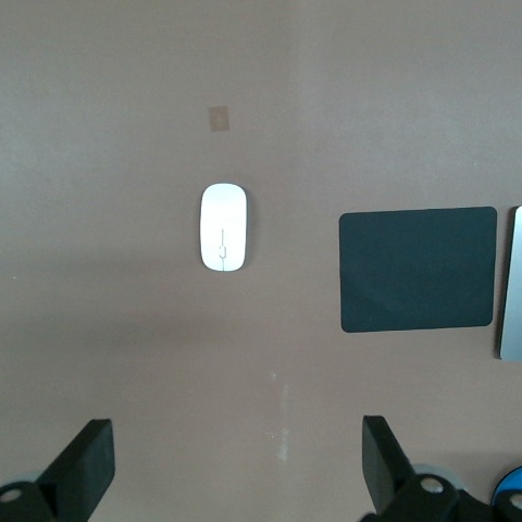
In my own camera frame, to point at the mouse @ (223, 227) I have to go up.
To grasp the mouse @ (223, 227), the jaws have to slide left.
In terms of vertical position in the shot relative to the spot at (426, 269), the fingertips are further down.
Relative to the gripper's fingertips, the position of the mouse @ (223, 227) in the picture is higher.
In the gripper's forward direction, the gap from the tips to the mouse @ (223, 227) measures 384 mm.
